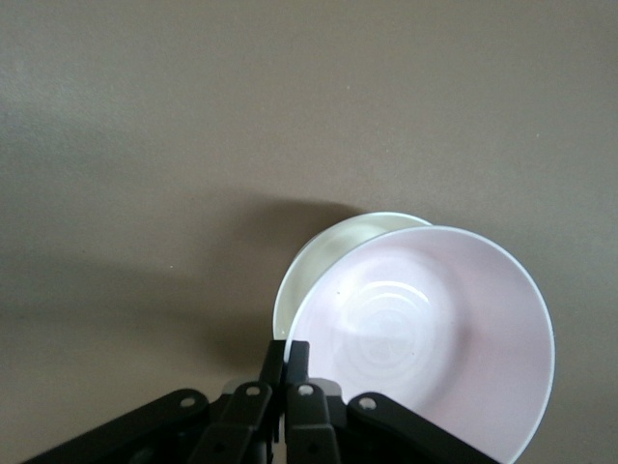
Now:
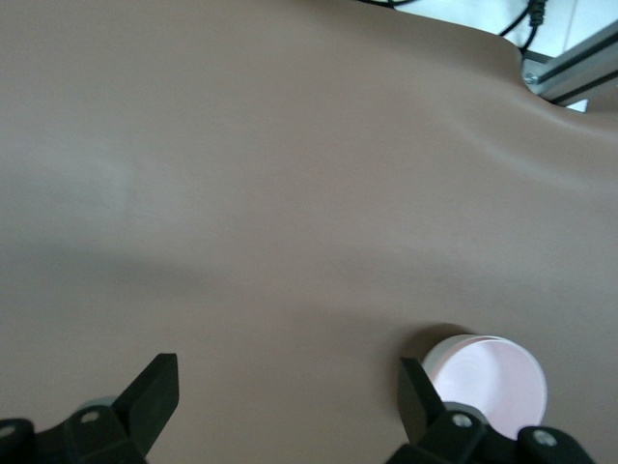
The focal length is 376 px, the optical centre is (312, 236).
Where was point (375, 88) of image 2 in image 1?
out of view
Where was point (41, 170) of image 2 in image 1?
out of view
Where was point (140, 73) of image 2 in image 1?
out of view
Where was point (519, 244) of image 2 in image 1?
[458, 67]
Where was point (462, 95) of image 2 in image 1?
out of view
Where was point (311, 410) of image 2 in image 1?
[80, 346]
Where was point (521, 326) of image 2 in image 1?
[452, 208]
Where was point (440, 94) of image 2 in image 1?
out of view
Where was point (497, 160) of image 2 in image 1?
out of view
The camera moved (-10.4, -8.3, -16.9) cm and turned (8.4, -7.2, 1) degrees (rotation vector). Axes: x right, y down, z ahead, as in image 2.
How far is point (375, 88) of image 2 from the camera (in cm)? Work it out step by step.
In image 1: out of view, so can't triangulate
Estimated depth: about 39.1 cm
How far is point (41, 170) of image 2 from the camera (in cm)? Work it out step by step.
In image 1: out of view, so can't triangulate
Estimated depth: about 36.4 cm
